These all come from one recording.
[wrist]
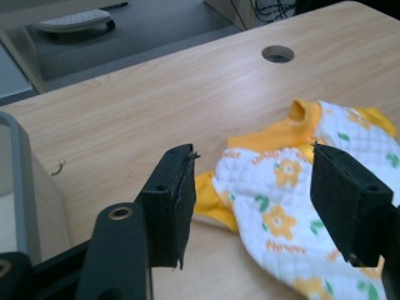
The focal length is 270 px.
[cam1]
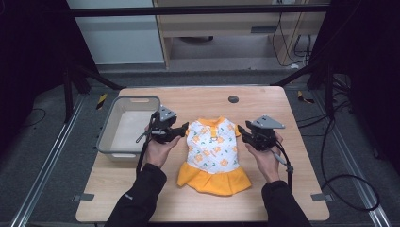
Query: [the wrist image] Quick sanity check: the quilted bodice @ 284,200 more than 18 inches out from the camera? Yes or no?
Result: No
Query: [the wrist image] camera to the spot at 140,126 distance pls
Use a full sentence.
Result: The camera is separated from the spot at 140,126 by 13 inches.
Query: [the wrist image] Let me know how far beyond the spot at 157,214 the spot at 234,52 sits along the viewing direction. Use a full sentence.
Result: Behind the spot at 157,214, at a greater camera distance, sits the spot at 234,52, by 13 inches.
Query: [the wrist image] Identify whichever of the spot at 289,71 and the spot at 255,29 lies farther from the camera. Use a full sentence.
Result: Comparing the spot at 289,71 with the spot at 255,29, the object at greater depth is the spot at 255,29.
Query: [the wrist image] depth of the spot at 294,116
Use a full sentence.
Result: Judging by eye, the spot at 294,116 is 11 inches from the camera.
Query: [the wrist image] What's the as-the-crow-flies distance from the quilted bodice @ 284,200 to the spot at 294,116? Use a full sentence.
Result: Between the quilted bodice @ 284,200 and the spot at 294,116, the distance is 4 inches.
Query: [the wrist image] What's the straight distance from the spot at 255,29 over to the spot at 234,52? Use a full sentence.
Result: The actual distance between the spot at 255,29 and the spot at 234,52 is close to 3 inches.
